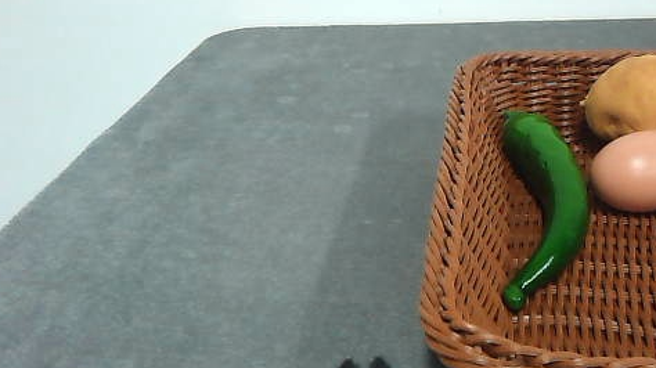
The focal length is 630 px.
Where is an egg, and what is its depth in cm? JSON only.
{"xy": [645, 170], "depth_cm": 32.7}
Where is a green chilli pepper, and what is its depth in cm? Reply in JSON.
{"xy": [543, 159], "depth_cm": 34.9}
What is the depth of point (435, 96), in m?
0.53
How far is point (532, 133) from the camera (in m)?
0.37
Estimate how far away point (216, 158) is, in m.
0.46
